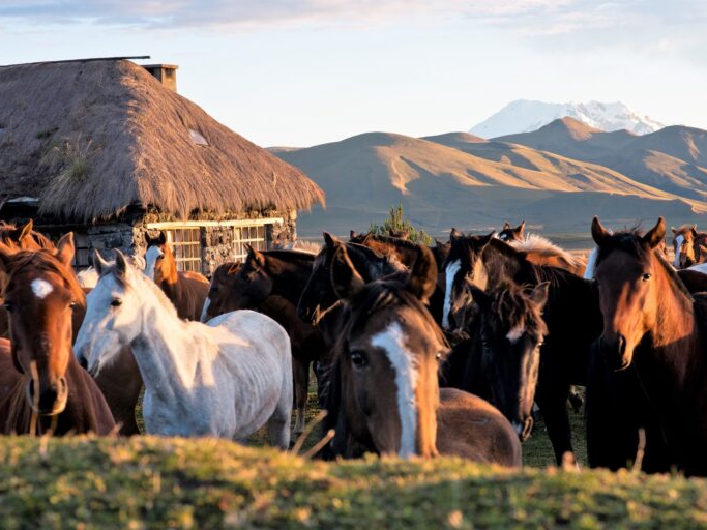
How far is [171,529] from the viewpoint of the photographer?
9.16ft

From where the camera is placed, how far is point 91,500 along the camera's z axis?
115 inches

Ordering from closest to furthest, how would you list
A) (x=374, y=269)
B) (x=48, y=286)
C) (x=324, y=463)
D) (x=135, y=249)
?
(x=324, y=463)
(x=48, y=286)
(x=374, y=269)
(x=135, y=249)

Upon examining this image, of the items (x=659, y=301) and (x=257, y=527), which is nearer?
(x=257, y=527)

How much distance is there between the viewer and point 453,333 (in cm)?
772

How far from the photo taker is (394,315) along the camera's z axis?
411cm

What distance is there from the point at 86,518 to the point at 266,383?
4.74m

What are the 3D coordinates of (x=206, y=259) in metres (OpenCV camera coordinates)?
(-3.54, -0.14, 23.84)

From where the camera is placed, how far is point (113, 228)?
22.0 metres

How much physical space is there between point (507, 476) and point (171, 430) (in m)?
3.69

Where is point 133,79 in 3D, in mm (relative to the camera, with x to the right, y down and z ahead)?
(-6169, -5200, 27707)

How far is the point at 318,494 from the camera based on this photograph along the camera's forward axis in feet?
9.65

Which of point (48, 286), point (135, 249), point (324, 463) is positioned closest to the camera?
point (324, 463)

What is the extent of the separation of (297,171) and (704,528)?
25830 mm

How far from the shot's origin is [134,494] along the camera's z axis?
2942 millimetres

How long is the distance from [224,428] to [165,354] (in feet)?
2.26

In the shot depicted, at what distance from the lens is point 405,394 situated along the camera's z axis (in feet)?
12.8

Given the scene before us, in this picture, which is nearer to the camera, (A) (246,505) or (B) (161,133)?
(A) (246,505)

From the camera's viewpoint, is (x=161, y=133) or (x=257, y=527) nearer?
(x=257, y=527)

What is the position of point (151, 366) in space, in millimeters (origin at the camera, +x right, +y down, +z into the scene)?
(-1282, 648, 6286)

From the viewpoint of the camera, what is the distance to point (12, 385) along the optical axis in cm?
587

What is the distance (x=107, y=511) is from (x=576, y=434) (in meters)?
9.09

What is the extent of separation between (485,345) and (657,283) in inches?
46.9
